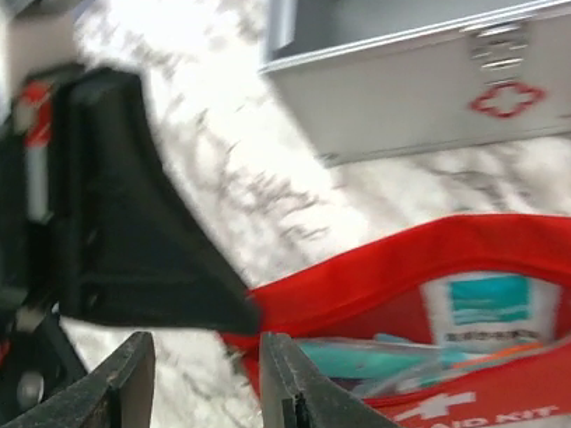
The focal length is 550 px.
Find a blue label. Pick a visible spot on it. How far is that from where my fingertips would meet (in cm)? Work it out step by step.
Where the fingertips would meet: at (206, 340), depth ≈ 14.9 cm
Blue label: at (489, 298), depth ≈ 23.1 cm
Forward = object depth - fingertip depth = 23.1 - 14.9 = 8.2 cm
Right of the fingertips ≈ 11.5 cm
Down from the fingertips ≈ -0.7 cm
Distance = √(forward² + right² + down²) = √(8.2² + 11.5² + (-0.7)²) = 14.1 cm
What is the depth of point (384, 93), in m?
0.321
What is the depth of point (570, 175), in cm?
33.3
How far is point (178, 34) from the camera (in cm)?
53.4
